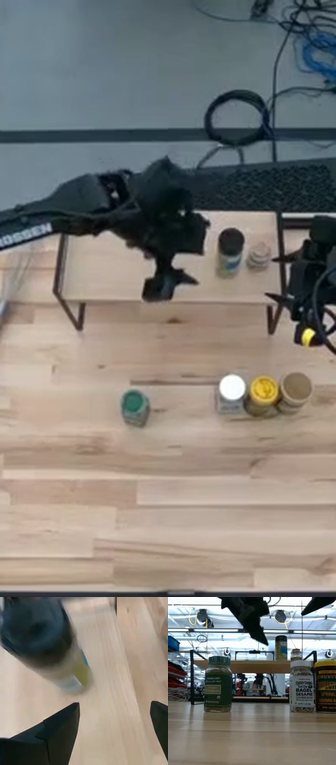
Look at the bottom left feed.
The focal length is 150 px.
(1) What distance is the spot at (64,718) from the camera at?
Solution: Around 8.0 cm.
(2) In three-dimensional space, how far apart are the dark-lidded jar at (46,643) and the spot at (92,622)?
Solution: Around 14.6 cm.
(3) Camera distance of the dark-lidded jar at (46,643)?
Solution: Around 8.8 cm.
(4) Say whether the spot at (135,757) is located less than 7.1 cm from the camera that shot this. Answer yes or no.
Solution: No.
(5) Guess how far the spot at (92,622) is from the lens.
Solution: Around 21.5 cm.
